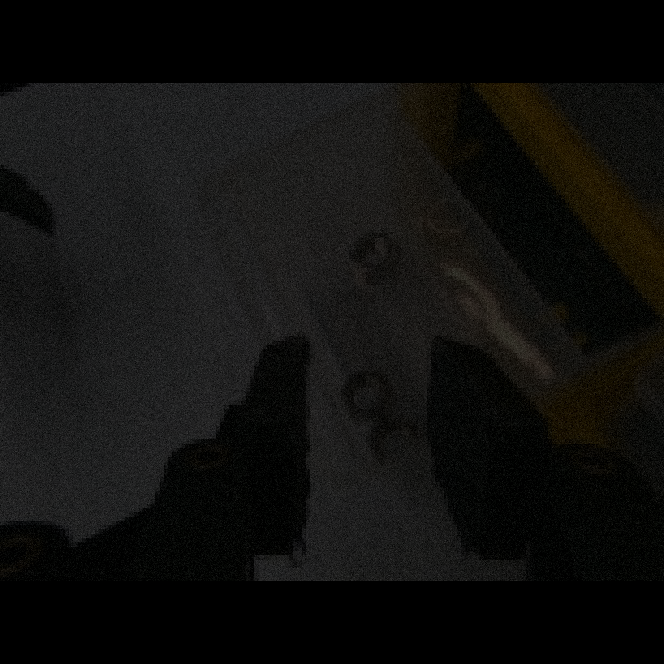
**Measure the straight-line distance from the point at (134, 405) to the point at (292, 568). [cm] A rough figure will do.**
around 11 centimeters

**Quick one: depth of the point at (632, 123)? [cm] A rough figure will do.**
around 13 centimeters

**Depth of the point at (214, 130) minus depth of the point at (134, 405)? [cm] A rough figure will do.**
around 7 centimeters

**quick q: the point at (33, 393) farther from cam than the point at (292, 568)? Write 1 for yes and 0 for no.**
1

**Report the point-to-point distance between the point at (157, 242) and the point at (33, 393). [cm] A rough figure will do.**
around 11 centimeters

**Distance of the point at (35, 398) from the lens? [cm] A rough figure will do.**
around 26 centimeters

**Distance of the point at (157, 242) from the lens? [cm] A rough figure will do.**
around 29 centimeters

